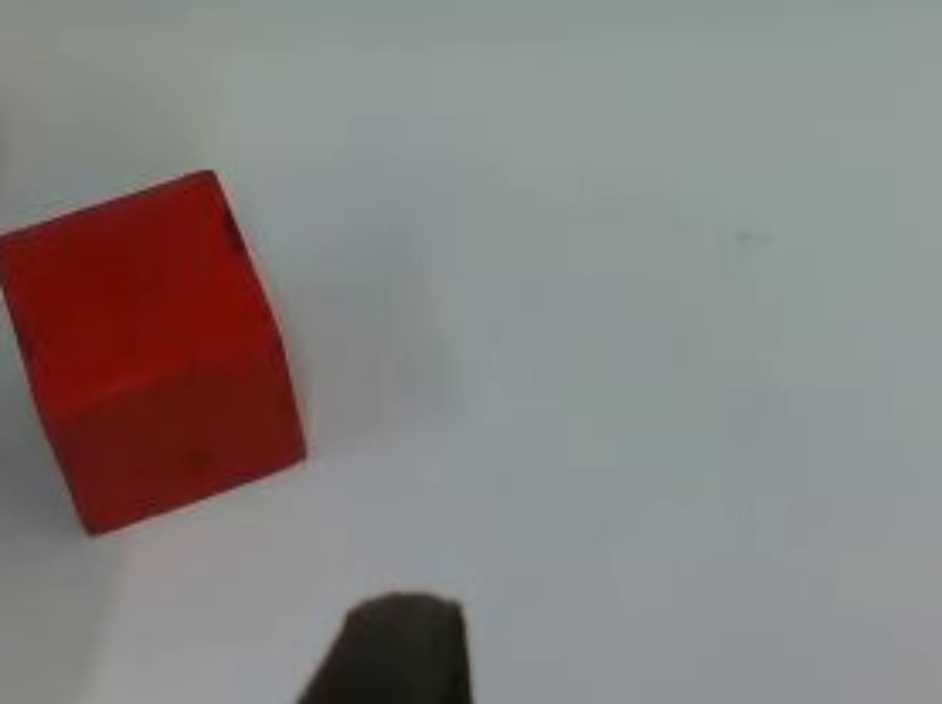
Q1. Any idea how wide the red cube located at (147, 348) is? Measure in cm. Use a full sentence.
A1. For the red cube located at (147, 348), the width is 4.9 cm.

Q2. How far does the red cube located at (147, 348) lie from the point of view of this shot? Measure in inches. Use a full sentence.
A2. From the viewpoint of this photo, the red cube located at (147, 348) is 16.2 in away.

